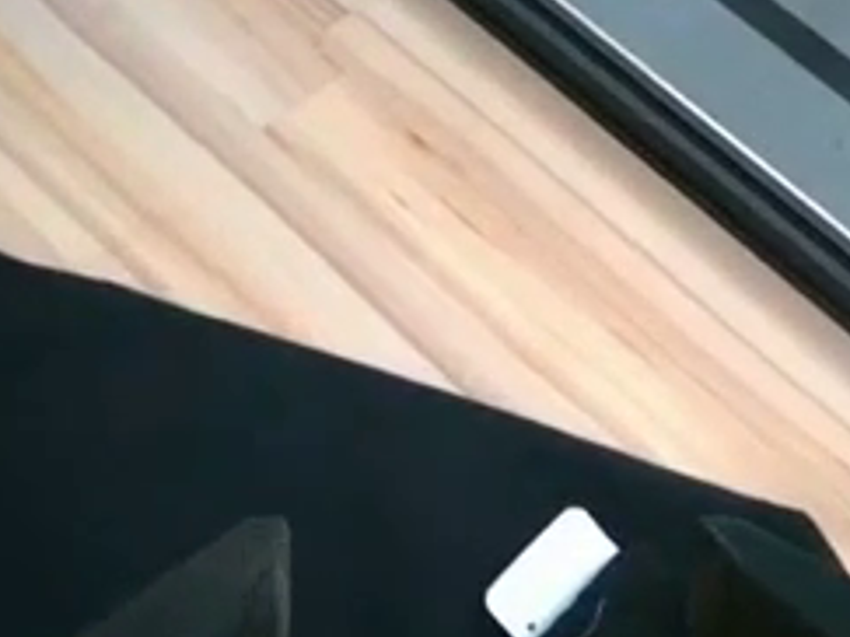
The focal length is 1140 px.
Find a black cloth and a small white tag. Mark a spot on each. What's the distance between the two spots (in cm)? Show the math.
Black cloth: pixel (40, 428), depth ≈ 37.9 cm
Small white tag: pixel (568, 554), depth ≈ 38.2 cm
Difference across the image ≈ 18.1 cm
Depth difference = 38.2 − 37.9 = 0.3 cm
Straight-line distance = √(difference across the image² + depth difference²) = √(18.1² + 0.3²) = 18.1 cm
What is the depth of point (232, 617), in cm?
8.2
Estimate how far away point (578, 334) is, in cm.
42.8
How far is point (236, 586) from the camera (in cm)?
8.8
